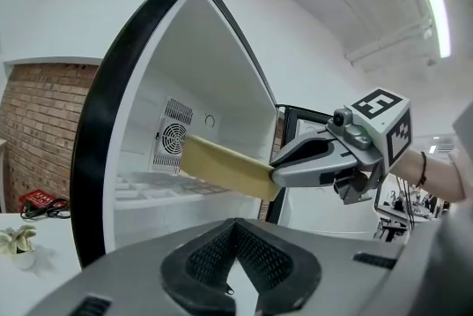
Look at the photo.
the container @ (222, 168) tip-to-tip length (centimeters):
13.4
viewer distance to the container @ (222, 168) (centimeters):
16.1
